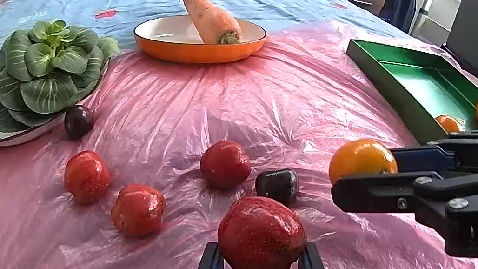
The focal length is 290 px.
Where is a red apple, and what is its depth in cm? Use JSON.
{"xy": [260, 233], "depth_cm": 10.6}
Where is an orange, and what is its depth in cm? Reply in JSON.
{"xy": [363, 156], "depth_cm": 13.8}
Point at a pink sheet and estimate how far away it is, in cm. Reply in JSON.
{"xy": [41, 261], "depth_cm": 13.4}
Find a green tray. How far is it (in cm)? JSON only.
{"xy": [420, 84], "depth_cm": 36.6}
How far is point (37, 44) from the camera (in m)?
0.168
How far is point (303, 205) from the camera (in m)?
0.188
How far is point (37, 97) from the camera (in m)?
0.176
